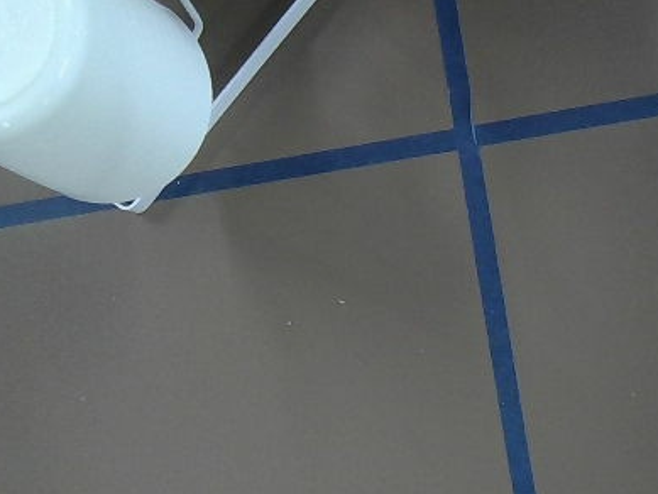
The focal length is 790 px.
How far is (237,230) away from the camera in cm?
36.5

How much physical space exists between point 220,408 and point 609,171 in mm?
205

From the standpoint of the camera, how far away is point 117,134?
242mm

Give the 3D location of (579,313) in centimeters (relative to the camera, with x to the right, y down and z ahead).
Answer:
(11.1, 2.9, 34.0)

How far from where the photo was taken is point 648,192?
0.338 meters

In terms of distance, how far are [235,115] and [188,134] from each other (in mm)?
96

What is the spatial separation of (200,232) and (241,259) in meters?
0.022

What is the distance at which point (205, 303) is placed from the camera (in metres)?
0.366

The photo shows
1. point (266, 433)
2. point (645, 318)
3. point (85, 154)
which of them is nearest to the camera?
point (85, 154)

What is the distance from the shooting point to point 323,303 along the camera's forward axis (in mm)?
358

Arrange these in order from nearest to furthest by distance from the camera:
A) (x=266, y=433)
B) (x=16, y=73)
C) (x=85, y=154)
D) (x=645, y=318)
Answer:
(x=16, y=73), (x=85, y=154), (x=645, y=318), (x=266, y=433)

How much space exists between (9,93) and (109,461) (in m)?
0.211

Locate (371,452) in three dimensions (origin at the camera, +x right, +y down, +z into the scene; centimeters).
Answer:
(1.9, 9.3, 35.1)

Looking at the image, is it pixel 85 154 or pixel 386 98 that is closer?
pixel 85 154

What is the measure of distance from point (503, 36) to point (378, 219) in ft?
0.323

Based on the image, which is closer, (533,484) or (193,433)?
(533,484)

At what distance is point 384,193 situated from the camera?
35.6 cm

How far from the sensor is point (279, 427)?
1.174 feet

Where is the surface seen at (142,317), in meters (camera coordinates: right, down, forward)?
(-0.085, 0.032, 0.370)

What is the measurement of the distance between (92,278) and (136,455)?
8.4cm

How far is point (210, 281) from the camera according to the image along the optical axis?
0.366 meters

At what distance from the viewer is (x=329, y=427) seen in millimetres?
355

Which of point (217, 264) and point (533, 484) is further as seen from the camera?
point (217, 264)
